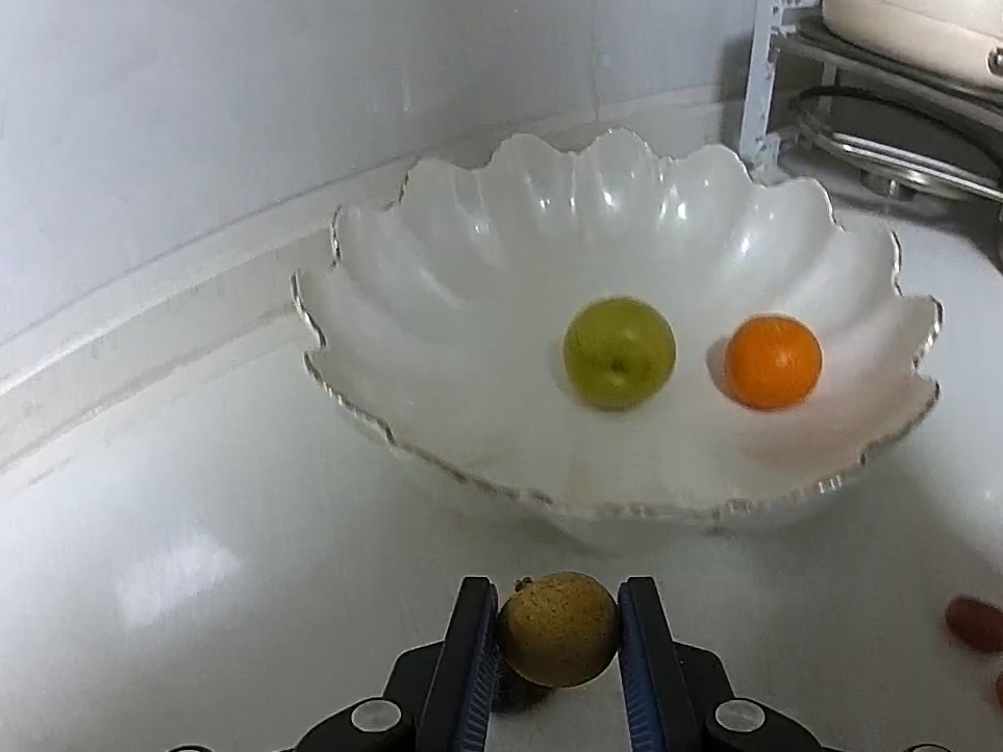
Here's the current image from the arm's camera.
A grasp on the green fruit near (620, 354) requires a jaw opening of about 0.048 meters.
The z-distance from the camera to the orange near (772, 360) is 0.267 meters.
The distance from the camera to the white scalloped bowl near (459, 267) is 0.339 meters.
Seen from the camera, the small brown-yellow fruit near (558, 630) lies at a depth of 0.108 meters.
